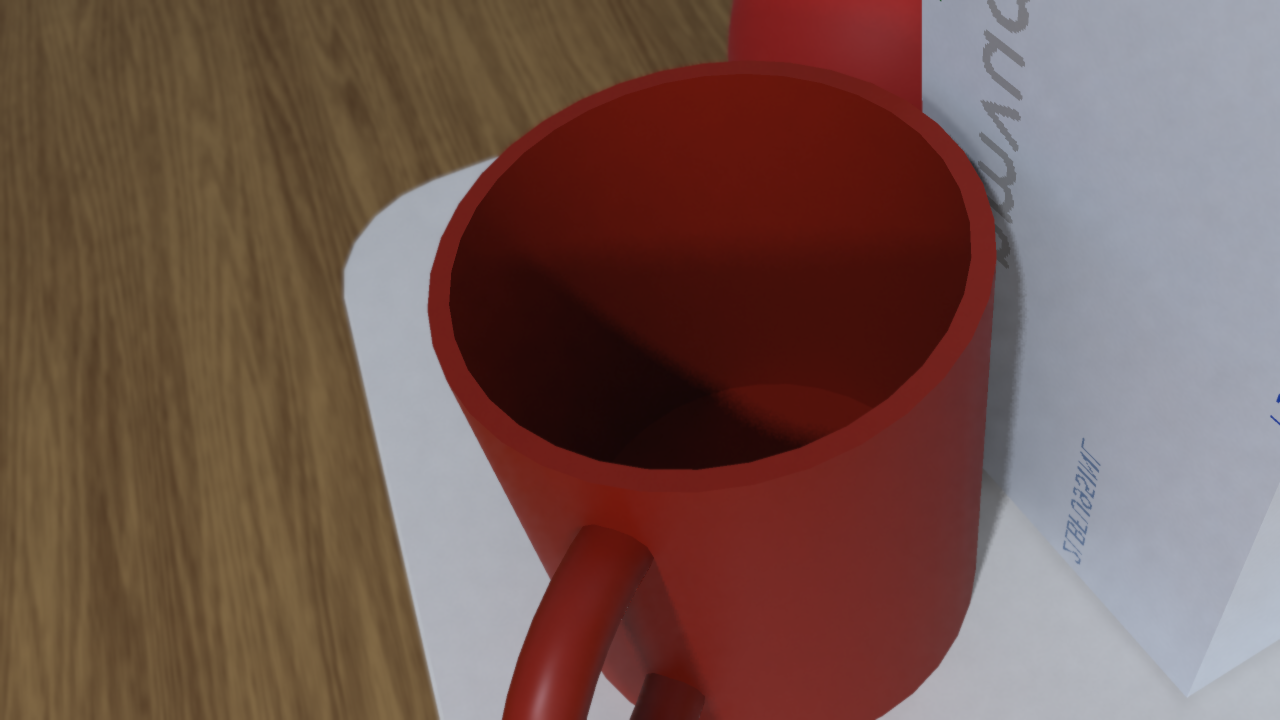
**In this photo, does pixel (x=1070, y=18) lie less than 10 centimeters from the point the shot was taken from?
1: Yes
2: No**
2

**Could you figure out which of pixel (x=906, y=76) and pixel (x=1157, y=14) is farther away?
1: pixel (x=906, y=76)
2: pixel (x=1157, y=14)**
1

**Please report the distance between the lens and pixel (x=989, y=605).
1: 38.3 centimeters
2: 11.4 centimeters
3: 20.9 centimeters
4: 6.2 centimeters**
3

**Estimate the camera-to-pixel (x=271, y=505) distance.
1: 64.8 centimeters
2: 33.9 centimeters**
1

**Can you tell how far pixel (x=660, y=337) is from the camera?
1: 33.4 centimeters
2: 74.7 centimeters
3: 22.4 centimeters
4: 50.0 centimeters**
3

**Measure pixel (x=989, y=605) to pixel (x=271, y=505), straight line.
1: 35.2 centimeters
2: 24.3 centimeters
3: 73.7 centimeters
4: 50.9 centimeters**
4

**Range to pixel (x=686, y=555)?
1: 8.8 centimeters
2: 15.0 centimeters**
2

